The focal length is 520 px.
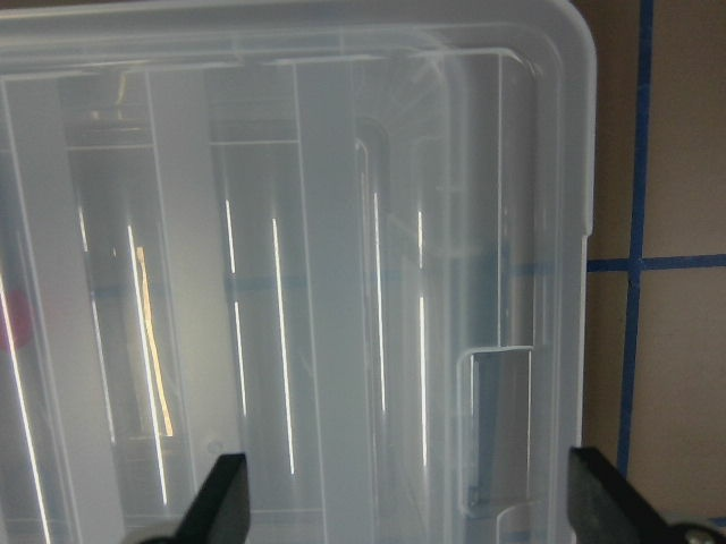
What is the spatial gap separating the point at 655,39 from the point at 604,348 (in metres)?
0.24

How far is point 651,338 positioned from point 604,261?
0.259 ft

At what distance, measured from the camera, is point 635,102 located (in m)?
0.39

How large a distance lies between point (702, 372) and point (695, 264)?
9.3cm

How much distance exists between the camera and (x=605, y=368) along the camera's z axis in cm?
43.3

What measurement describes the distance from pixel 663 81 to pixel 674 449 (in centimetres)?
30.5

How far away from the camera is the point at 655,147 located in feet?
1.31

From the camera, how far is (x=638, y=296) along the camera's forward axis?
1.385ft

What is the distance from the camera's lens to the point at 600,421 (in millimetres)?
442

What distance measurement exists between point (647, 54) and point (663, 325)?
0.21 m

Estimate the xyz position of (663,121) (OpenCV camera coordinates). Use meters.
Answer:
(0.222, -0.111, 0.396)

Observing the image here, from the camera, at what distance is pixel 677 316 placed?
0.43m

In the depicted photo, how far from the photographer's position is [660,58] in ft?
1.27

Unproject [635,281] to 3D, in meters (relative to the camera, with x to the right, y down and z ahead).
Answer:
(0.213, 0.011, 0.420)

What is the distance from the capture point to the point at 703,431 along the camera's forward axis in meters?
0.45

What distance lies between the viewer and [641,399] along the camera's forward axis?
1.442 feet

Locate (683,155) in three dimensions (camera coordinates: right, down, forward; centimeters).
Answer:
(24.1, -8.7, 40.2)

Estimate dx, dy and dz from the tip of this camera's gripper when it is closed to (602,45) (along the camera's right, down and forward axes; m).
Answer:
(0.161, -0.224, 0.225)

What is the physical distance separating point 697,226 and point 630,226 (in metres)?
0.05
